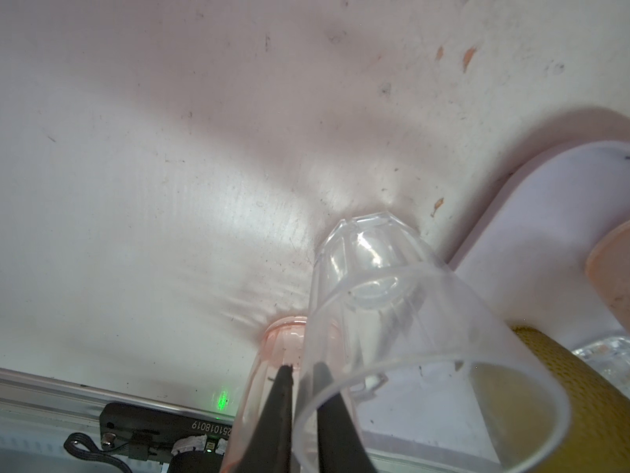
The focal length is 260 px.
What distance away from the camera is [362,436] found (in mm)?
133

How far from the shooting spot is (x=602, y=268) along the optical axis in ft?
0.492

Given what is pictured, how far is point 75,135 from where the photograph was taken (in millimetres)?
122

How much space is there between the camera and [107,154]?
127 millimetres

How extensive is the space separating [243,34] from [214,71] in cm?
1.9

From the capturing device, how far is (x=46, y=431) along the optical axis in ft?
0.801

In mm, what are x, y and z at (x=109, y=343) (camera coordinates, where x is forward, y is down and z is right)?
(194, 76, -156)

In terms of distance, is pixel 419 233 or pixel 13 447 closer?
pixel 419 233

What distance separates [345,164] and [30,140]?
0.155 metres

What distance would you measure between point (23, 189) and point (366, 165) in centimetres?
18.3

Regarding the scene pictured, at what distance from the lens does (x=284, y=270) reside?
164 mm

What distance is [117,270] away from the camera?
6.36 inches

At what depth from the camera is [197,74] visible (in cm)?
11.2

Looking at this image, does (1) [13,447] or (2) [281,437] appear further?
(1) [13,447]

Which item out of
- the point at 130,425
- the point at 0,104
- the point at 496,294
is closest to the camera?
the point at 0,104

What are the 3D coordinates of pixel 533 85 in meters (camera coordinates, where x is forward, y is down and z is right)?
(0.118, -0.061, 0.095)

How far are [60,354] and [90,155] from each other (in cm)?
16.9

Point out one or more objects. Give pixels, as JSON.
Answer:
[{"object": "clear faceted tumbler", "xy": [394, 311]}]
